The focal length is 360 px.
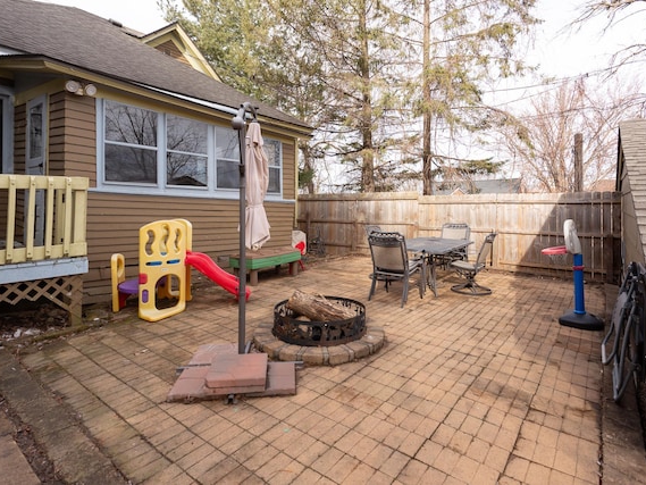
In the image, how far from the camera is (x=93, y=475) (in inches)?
77.9

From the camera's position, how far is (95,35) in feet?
24.3

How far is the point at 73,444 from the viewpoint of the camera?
7.37 ft

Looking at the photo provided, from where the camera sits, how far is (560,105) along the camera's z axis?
52.9 feet

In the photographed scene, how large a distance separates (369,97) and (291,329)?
10.3 metres

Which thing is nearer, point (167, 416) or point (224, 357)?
point (167, 416)

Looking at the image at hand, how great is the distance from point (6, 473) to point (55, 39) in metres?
6.60

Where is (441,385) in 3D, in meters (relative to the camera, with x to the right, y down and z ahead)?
(0.97, 1.17, 2.89)

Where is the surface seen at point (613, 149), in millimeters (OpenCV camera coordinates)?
(13071, -4183, 15623)

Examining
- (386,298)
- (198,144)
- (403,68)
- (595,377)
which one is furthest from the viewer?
(403,68)

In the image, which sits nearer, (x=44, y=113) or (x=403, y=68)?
(x=44, y=113)

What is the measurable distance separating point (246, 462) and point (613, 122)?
64.1 ft

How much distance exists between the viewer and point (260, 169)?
3.70m

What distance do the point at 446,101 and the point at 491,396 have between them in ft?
32.0

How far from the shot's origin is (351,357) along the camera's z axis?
3.33 m

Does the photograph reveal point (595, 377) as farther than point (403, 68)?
No

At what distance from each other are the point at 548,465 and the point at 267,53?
14.2 m

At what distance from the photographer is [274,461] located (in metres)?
2.04

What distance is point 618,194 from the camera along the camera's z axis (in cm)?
691

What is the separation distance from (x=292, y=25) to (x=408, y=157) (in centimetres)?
594

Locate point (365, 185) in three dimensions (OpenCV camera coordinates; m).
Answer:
(1.57, -2.11, 13.24)

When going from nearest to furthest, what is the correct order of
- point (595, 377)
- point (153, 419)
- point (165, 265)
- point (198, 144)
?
1. point (153, 419)
2. point (595, 377)
3. point (165, 265)
4. point (198, 144)

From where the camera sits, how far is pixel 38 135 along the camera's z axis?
5646mm
